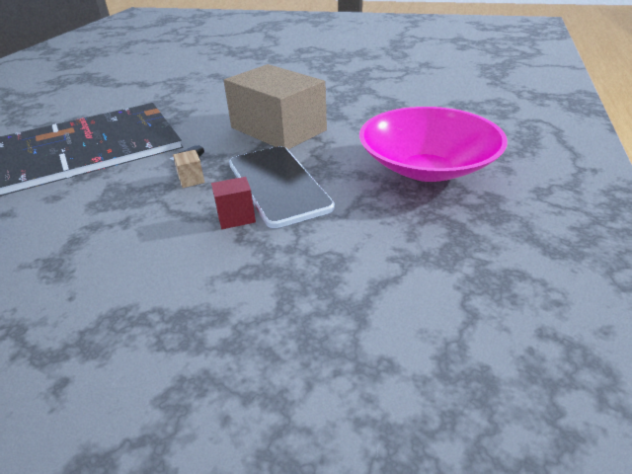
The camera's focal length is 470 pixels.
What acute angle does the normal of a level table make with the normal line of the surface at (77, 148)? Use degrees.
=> 0
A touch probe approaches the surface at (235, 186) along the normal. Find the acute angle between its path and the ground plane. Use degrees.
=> 90
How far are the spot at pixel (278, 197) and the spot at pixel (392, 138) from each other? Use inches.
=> 6.2
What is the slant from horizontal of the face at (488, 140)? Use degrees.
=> 46
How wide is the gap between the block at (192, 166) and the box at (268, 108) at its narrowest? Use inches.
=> 3.7
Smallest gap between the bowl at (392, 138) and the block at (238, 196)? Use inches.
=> 4.8
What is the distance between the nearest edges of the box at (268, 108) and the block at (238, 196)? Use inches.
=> 4.8
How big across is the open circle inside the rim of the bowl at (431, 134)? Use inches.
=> 5.4
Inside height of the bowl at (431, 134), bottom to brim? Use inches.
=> 1.4
